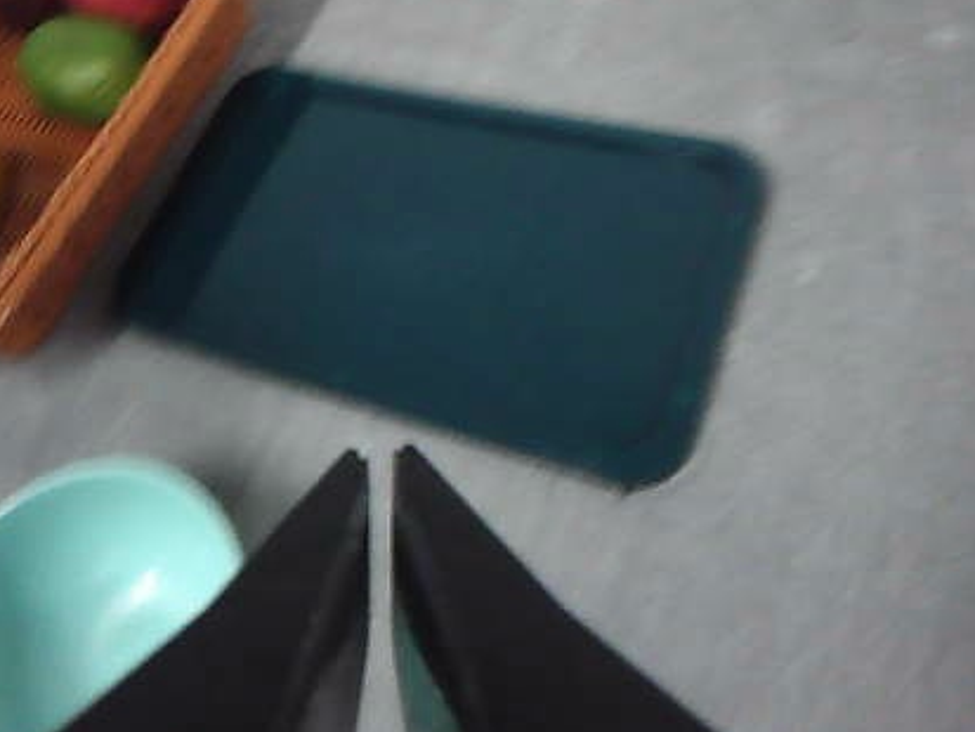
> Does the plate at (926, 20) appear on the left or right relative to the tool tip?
right
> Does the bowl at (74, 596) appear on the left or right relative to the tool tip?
left
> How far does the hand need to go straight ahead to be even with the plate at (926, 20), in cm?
37.4
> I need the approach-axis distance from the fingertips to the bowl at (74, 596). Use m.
0.227
